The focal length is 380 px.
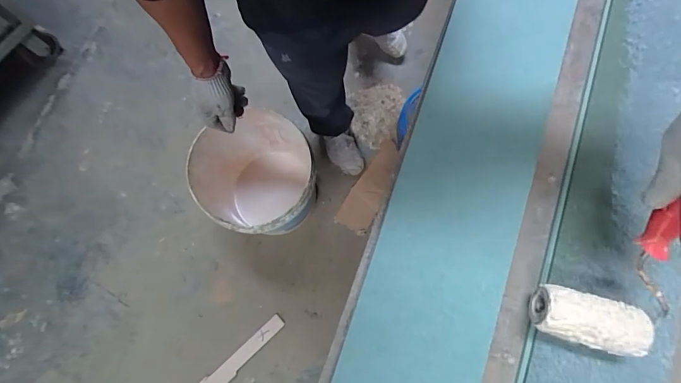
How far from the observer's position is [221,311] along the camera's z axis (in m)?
1.14

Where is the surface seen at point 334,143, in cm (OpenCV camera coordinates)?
(-2.0, -15.7, 122.2)

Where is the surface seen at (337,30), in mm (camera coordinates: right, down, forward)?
(-5, -266, 622)

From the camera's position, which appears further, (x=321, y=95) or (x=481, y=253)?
(x=321, y=95)

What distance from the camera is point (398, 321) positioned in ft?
1.39

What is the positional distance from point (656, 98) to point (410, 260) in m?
0.40

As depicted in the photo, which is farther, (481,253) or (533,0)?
(533,0)

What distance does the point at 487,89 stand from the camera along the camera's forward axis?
0.49 m

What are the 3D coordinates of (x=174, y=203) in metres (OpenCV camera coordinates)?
(-0.572, 0.040, 1.295)

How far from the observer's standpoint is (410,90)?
4.369 ft

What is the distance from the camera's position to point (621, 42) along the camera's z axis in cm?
51.8

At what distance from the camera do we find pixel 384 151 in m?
1.28

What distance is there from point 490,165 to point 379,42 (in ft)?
3.21

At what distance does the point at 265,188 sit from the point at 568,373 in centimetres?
97.8

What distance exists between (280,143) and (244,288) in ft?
1.52

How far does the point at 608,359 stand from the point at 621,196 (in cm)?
19.7

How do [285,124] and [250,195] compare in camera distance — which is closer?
[285,124]

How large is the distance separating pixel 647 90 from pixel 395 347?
47.3 centimetres

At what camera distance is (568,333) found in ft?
1.32

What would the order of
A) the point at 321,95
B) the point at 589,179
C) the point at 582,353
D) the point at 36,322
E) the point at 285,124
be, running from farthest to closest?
the point at 36,322
the point at 285,124
the point at 321,95
the point at 589,179
the point at 582,353

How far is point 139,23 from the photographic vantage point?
1.46m

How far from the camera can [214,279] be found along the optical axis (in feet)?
3.90

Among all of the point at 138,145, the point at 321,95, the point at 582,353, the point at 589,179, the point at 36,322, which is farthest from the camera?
the point at 138,145
